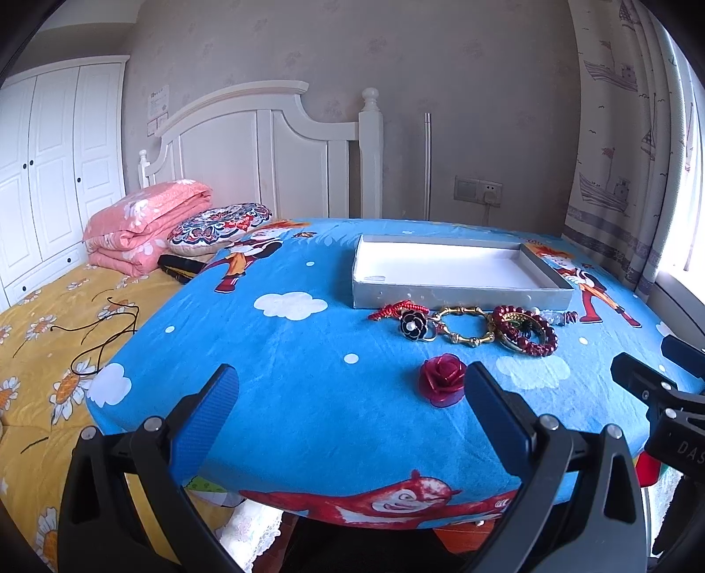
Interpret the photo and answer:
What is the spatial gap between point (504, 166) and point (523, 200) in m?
0.140

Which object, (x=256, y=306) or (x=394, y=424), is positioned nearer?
(x=394, y=424)

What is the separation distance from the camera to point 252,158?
100.7 centimetres

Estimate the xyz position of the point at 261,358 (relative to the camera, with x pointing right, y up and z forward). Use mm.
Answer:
(-82, -62, 233)

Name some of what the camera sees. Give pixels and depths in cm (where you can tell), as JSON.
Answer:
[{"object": "yellow flowered quilt", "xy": [39, 353]}, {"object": "glossy red rose ornament", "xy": [443, 379], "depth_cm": 18.3}]

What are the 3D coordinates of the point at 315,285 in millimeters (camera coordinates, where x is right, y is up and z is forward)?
(-47, 6, 356)

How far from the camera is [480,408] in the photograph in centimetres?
9.1

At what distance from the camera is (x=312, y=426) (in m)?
0.172

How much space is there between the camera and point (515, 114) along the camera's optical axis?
0.670 metres

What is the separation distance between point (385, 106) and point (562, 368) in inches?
37.83

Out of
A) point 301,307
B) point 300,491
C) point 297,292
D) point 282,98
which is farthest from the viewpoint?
point 282,98

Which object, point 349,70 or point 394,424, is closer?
point 394,424

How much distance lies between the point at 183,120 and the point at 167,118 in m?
0.287

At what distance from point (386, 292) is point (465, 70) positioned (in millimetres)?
928

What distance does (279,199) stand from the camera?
1058mm

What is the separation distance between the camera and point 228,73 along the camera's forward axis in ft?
2.924

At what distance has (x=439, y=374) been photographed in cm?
18.6

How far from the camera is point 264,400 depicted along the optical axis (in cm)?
19.1
